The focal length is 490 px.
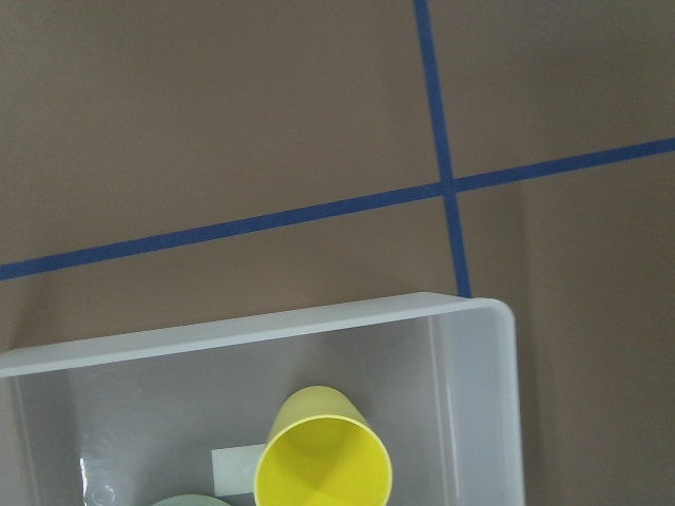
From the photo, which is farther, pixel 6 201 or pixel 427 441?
pixel 427 441

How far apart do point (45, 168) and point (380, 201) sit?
224 millimetres

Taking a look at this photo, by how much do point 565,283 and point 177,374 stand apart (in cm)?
28.9

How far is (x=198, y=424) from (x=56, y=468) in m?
0.10

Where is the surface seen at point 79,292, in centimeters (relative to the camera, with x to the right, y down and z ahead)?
(-17.3, 2.5, 32.8)

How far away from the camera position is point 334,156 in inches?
13.45

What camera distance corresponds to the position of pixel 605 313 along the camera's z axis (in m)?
0.37

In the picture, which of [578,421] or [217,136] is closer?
[217,136]

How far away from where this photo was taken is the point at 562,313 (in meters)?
0.37

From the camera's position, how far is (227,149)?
333mm

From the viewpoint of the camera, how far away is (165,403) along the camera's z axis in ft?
1.11

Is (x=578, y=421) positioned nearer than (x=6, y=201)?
No

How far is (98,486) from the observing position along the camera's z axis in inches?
13.31

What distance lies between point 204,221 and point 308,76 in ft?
0.40

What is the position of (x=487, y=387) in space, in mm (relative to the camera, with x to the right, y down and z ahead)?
(92, 80, 300)

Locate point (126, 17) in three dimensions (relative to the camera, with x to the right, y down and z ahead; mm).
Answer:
(-138, -156, 320)

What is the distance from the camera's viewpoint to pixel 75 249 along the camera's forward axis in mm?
326

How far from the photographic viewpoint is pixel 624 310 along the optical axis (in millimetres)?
374

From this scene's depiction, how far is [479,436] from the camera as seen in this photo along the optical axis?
333 mm

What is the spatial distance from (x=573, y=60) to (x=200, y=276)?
1.013 ft

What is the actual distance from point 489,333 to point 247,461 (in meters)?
0.19
